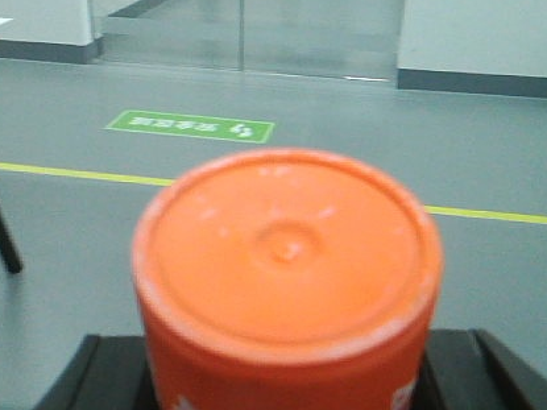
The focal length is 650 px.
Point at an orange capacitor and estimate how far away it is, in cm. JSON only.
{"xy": [286, 265], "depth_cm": 8.7}
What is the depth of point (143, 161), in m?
2.704
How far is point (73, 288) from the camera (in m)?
1.892
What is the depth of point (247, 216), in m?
0.093
